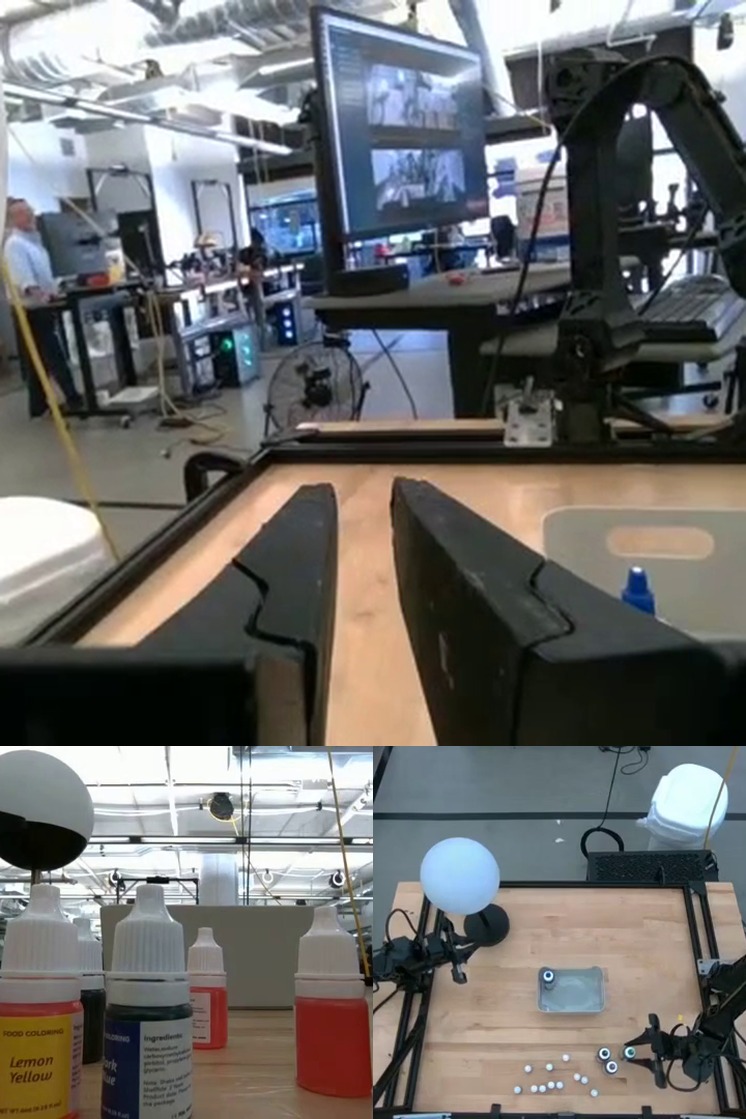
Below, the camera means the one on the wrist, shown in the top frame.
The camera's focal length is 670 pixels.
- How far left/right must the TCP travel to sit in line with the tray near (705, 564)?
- It comes to 22.1 centimetres to the right.
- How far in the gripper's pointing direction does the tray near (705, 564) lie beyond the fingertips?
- That'd be 22.3 centimetres.
